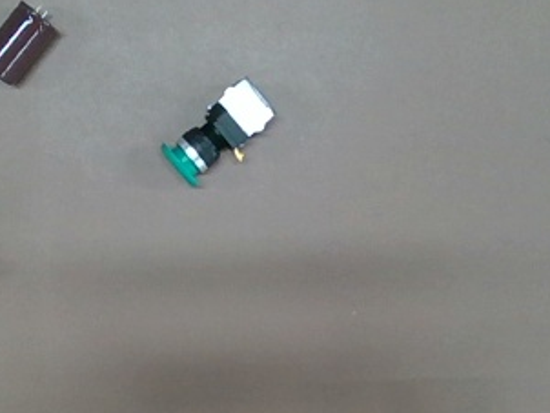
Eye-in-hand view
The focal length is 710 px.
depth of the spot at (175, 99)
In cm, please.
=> 50.7 cm
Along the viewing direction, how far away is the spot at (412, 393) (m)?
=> 0.544 m
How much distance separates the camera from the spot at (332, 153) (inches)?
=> 20.5 in
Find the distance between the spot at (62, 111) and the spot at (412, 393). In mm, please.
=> 336 mm
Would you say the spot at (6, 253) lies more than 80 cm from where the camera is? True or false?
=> false
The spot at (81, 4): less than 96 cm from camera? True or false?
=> true
